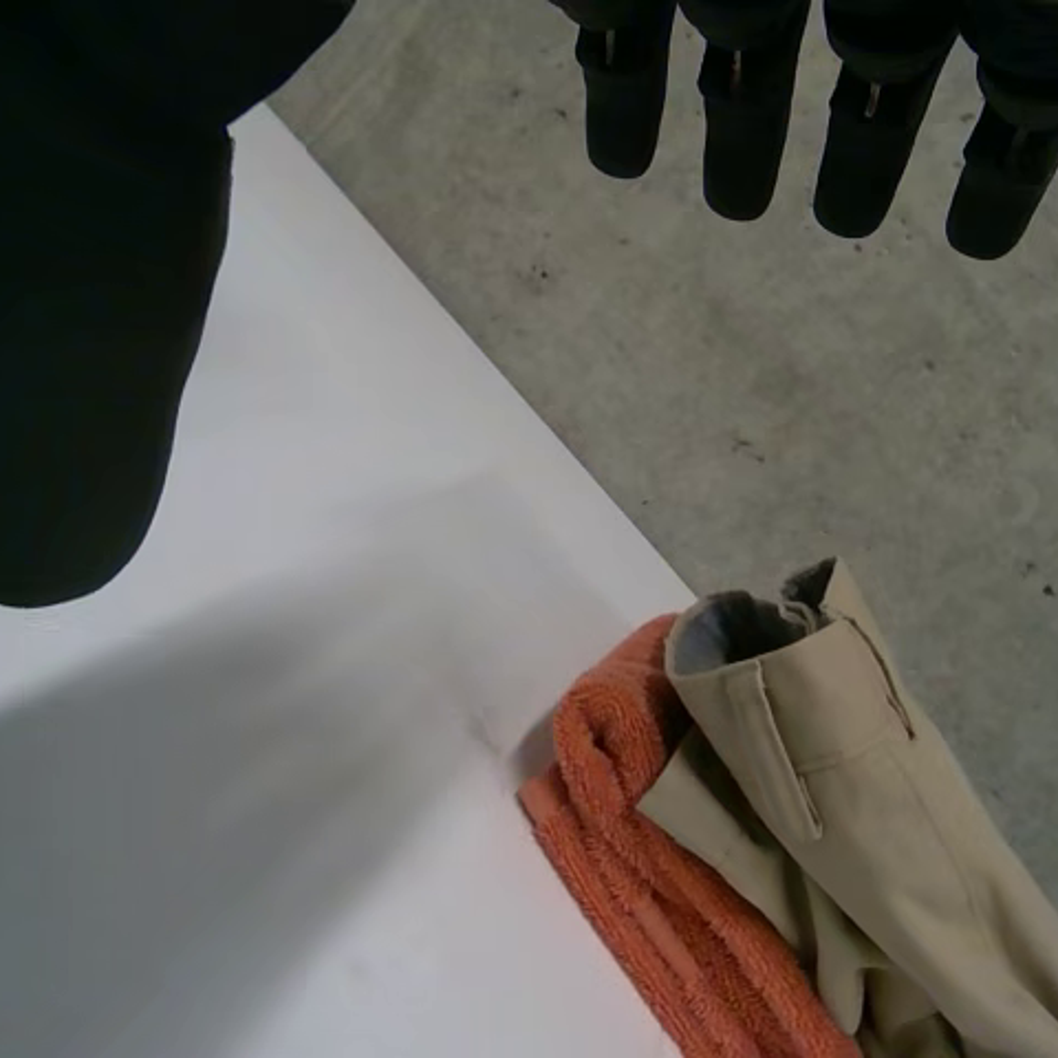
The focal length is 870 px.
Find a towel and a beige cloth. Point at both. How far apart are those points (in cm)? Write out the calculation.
Towel: pixel (704, 957), depth ≈ 29.5 cm
Beige cloth: pixel (856, 832), depth ≈ 25.5 cm
Offset across the image ≈ 7.0 cm
Depth offset = 29.5 − 25.5 = 4.0 cm
Total distance = √(offset across the image² + depth offset²) = √(7.0² + 4.0²) = 8.1 cm
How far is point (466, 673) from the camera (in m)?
0.350
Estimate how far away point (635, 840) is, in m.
0.297
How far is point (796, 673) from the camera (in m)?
0.259
